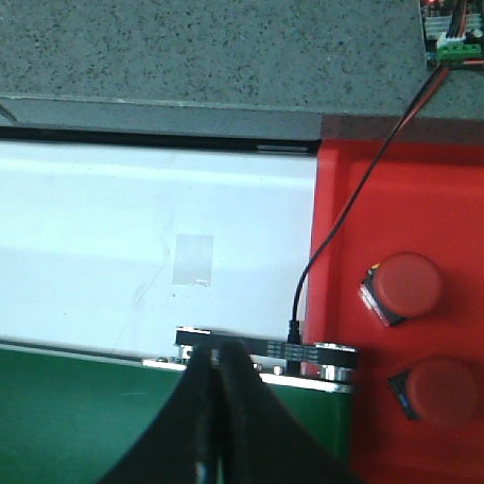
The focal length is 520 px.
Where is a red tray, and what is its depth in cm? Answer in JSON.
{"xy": [472, 207], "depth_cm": 37.2}
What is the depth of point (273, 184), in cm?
40.6
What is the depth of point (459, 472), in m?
0.336
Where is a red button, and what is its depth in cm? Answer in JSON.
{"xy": [409, 286], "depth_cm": 29.5}
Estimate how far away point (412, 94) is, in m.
0.303
